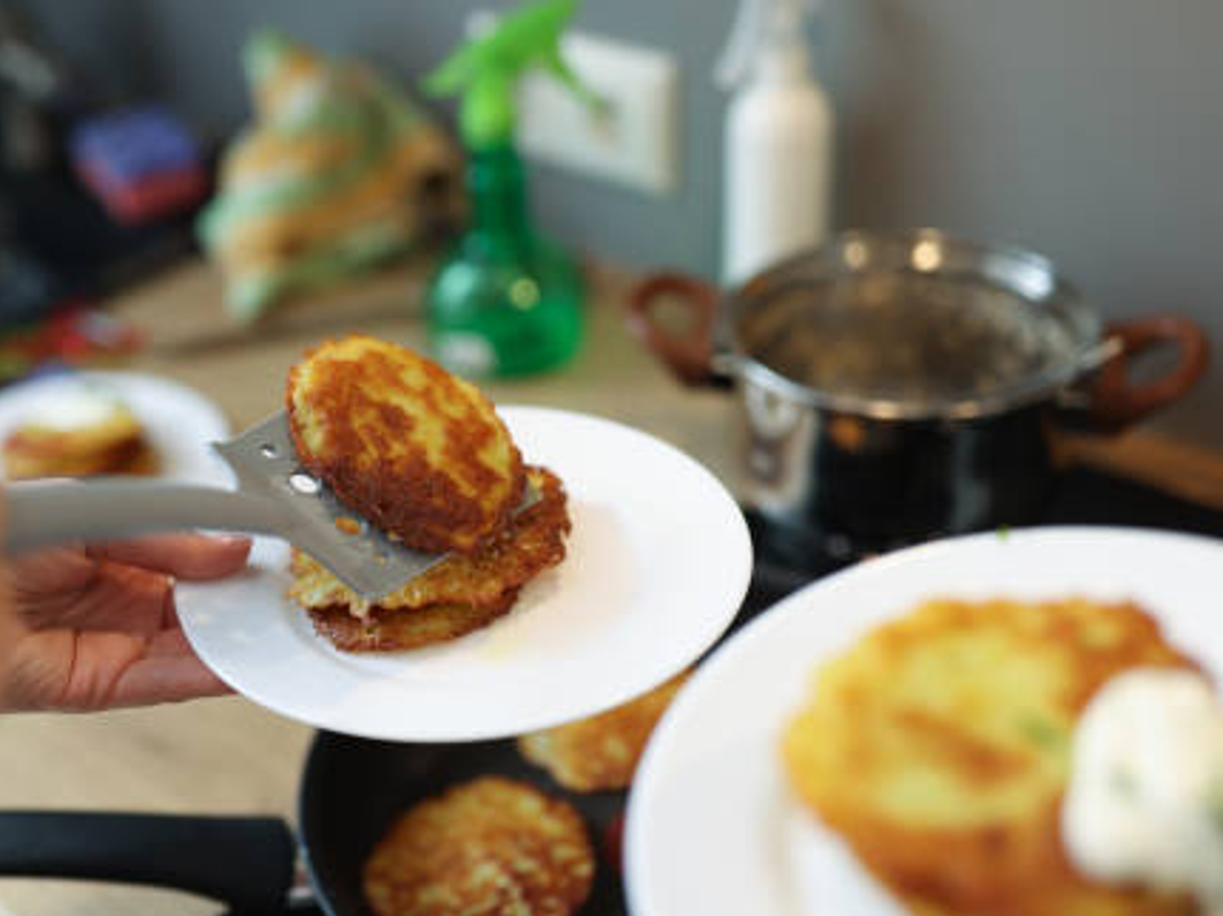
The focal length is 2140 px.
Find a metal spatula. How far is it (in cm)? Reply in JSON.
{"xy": [32, 522], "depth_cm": 71.5}
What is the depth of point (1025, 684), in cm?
71.4
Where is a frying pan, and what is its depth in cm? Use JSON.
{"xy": [337, 837], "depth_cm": 99.0}
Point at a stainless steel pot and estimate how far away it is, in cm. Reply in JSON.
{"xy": [908, 379], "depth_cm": 114.7}
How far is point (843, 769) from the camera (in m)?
0.697
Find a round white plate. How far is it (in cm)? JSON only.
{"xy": [556, 624], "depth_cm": 86.2}
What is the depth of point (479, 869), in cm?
96.8
